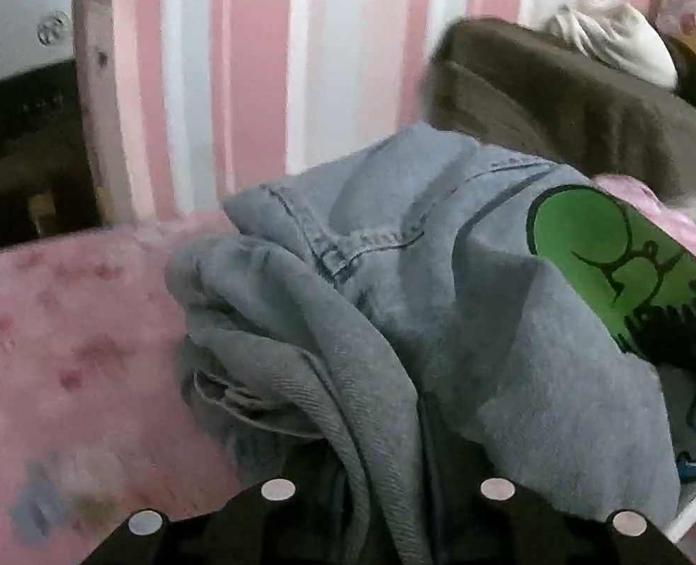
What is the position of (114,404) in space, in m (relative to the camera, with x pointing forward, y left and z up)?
(0.226, 0.141, -0.070)

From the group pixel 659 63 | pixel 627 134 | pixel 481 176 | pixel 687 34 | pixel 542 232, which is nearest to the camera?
pixel 542 232

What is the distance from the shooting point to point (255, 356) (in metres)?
0.12

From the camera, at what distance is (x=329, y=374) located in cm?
10.8

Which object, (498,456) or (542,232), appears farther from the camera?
(542,232)

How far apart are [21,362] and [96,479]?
128 mm

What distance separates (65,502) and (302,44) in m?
0.82

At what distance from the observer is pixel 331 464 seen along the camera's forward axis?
0.289ft

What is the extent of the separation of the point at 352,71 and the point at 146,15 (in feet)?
1.41

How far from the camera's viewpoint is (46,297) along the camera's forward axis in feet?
0.99

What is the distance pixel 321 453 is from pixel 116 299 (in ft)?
0.91

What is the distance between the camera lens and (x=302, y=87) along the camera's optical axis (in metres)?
0.81

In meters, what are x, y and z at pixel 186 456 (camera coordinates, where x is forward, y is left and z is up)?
(0.203, 0.086, -0.089)

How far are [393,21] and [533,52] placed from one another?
0.31 meters

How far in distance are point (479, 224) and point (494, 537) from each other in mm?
115

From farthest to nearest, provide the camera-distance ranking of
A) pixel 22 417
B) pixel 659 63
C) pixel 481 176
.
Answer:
pixel 659 63, pixel 22 417, pixel 481 176

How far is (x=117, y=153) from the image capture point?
74.8 centimetres

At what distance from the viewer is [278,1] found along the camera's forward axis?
2.239 ft

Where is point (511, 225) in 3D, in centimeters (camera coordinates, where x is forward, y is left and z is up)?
(15.5, -6.1, 2.2)

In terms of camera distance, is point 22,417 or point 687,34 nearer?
point 22,417

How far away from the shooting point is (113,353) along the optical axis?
260mm

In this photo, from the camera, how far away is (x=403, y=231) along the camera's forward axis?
16.0 centimetres
